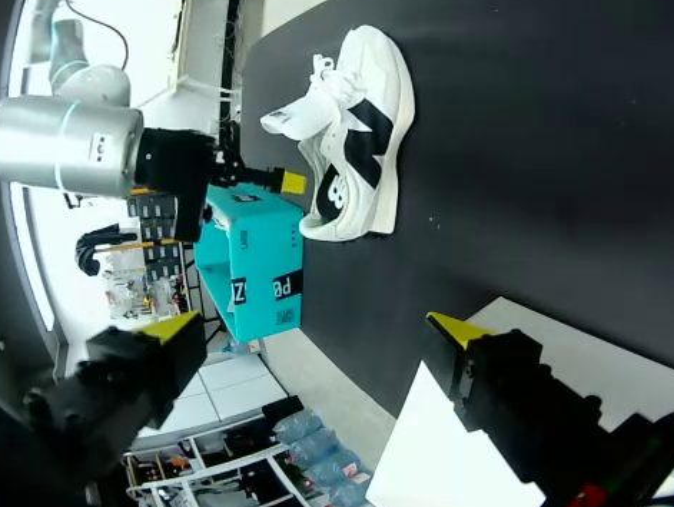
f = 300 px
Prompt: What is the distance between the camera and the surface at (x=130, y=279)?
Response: Around 296.9 centimeters.

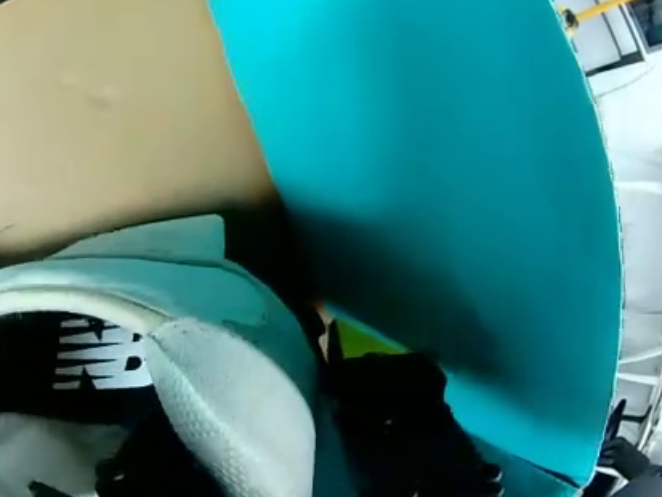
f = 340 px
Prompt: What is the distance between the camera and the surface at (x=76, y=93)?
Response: Around 12.2 centimeters.

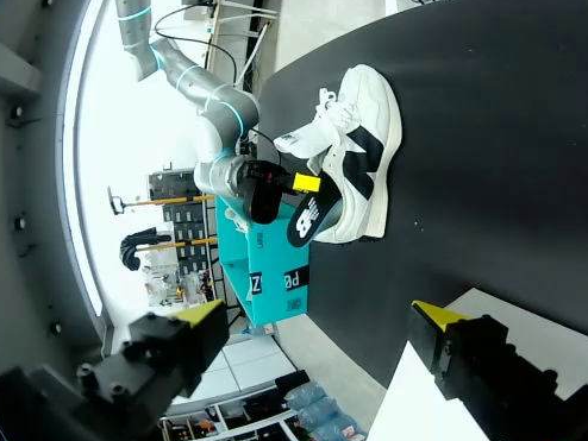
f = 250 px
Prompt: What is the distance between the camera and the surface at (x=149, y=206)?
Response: Around 293.6 centimeters.

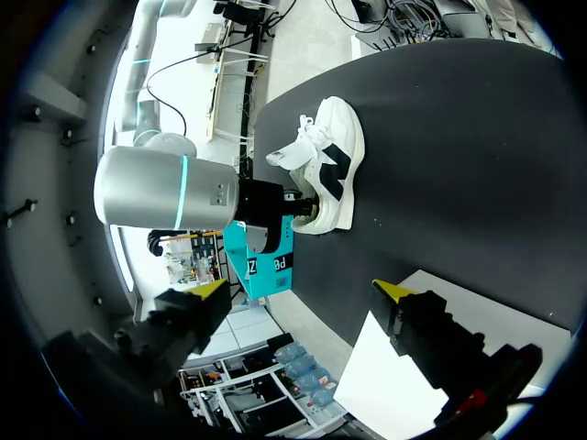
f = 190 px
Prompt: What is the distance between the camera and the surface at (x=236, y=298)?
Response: Around 331.8 centimeters.

